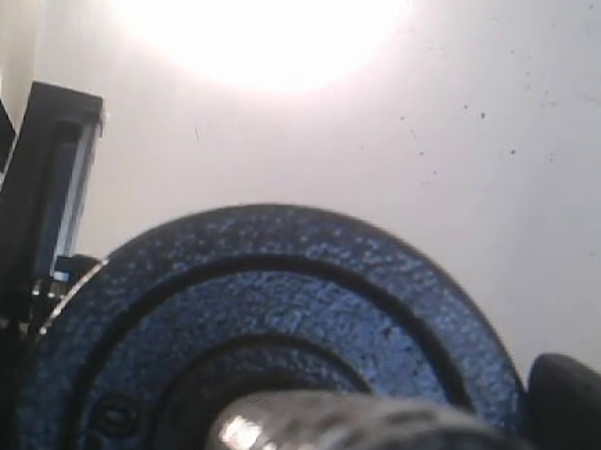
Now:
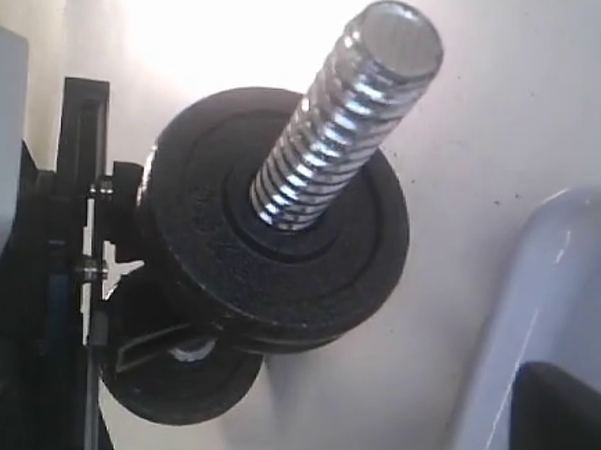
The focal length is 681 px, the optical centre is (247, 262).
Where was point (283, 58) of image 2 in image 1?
[338, 7]
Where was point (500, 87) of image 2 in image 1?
out of view
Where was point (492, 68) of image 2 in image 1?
out of view
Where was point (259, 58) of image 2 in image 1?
[305, 9]
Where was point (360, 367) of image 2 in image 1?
hidden
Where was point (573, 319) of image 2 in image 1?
out of view
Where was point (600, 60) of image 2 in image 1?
out of view
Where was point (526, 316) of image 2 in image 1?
out of view
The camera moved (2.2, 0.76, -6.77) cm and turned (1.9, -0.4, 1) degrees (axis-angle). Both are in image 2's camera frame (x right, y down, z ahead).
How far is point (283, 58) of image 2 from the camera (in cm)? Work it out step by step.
In image 1: (338, 7)
Lens distortion: small
With the camera's turn undone = (338, 7) rotated by (-1.9, 0.4, -1) degrees = (338, 31)
Disparity in x = 338 - 283 = 55 px
Pixels from centre = 338 - 247 = 91 px
Depth = (focal length * move right - pixels from centre * move ahead) / disparity = (681 * 2.2 - 91 * (-6.77)) / 55 = (1498.2 - (-616.07)) / 55 = 2114.27 / 55 = 38.4 cm
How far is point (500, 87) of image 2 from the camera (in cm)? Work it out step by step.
In image 1: out of view, so can't triangulate
Estimated depth: about 23.9 cm
